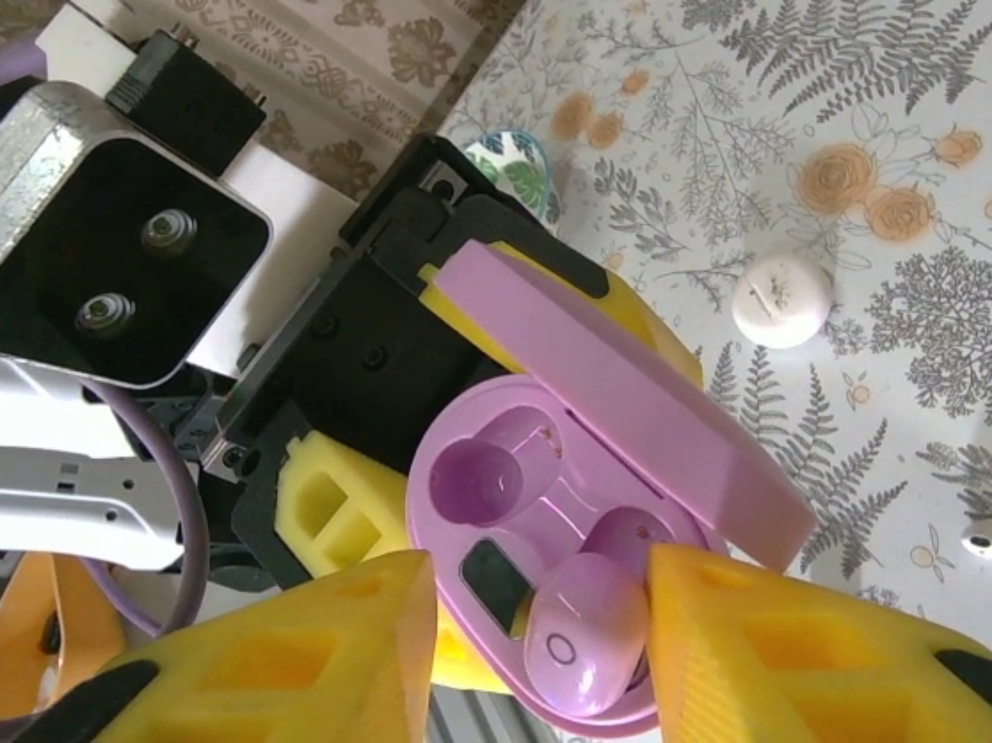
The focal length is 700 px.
From the camera's perspective, if the gripper moves sideways to knock the white earbud at (x=985, y=537) aside, is the gripper side closest to the white earbud at (x=985, y=537) its left or right?
right
To pass between the white earbud at (x=985, y=537) and the purple earbud at (x=587, y=628) without going around either, which side of the white earbud at (x=985, y=537) should the fingers skim past, left or right?
left
